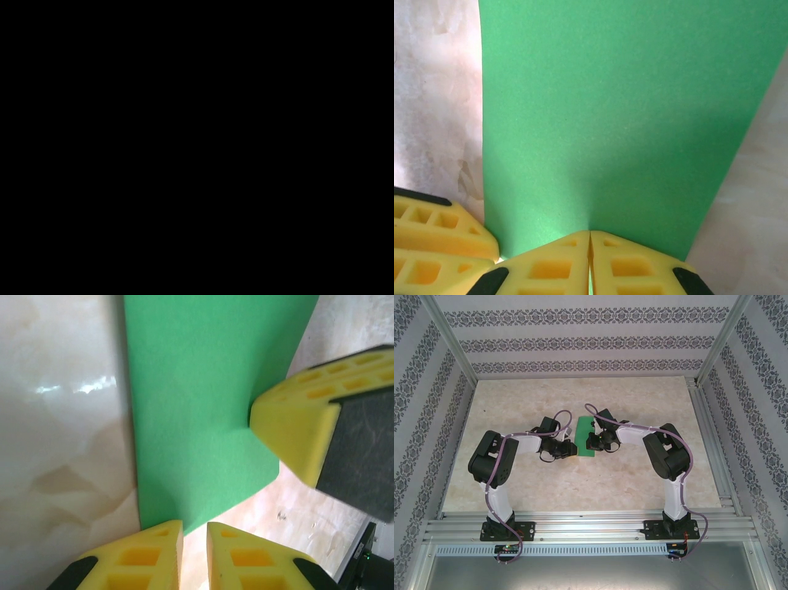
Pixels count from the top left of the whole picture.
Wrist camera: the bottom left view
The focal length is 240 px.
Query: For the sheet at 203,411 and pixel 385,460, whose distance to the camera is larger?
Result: The sheet at 203,411
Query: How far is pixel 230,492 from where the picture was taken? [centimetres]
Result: About 11.6 cm
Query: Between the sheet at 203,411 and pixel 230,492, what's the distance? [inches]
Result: About 1.8 in
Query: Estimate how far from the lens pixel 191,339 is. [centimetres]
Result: About 8.1 cm
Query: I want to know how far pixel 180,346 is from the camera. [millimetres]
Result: About 79 mm
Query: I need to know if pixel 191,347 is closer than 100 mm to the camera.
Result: Yes
